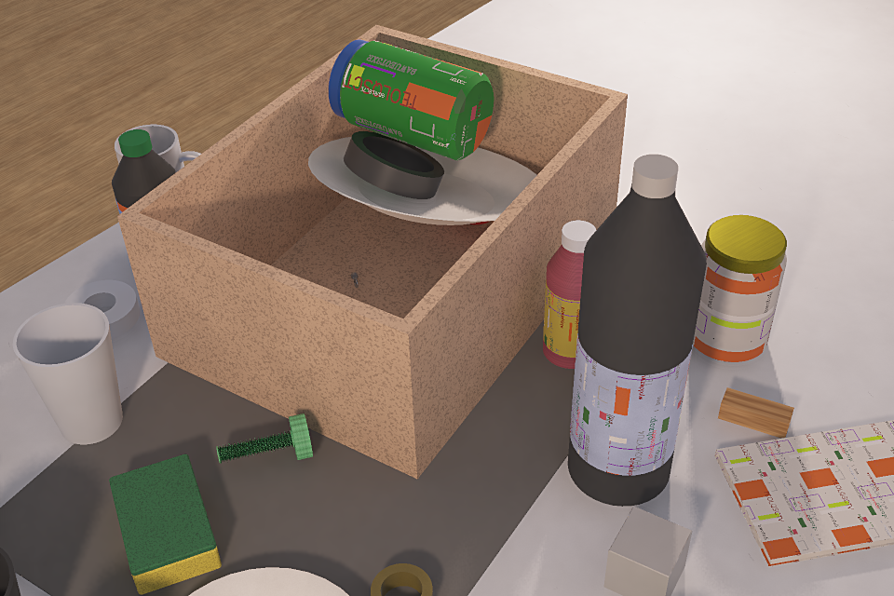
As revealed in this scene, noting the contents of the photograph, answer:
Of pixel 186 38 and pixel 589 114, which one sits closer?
pixel 589 114

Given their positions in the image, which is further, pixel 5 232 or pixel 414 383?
pixel 5 232

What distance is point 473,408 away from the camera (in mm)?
1002

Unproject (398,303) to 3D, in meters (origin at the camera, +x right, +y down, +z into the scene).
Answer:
(-0.049, 0.005, 1.109)

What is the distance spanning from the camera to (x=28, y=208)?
2.609 meters

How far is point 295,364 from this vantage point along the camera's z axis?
937mm

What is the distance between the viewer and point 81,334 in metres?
0.974

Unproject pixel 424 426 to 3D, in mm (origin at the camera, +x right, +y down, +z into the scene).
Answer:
(-19, 107, 915)

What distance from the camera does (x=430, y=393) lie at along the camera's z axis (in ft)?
2.966

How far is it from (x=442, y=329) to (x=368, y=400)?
0.091 meters

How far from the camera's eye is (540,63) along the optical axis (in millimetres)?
1475

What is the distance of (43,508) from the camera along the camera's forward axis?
92.6cm

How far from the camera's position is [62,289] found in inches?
45.05

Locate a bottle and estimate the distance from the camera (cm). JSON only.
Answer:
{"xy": [634, 340], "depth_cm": 79.0}

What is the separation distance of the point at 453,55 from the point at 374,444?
44.1 centimetres

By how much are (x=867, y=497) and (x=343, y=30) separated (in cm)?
261.0

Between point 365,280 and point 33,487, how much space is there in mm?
378

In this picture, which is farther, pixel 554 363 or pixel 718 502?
pixel 554 363
